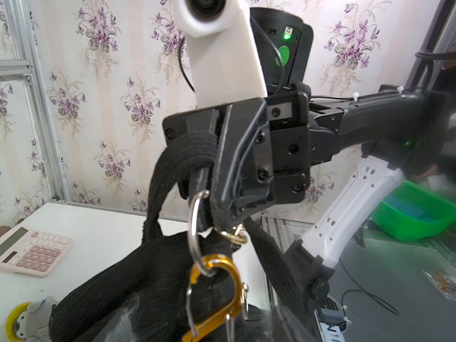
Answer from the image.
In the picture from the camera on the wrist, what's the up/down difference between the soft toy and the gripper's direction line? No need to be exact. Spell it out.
Down: eleven inches
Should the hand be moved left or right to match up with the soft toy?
Left
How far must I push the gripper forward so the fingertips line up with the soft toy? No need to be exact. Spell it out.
Seven inches
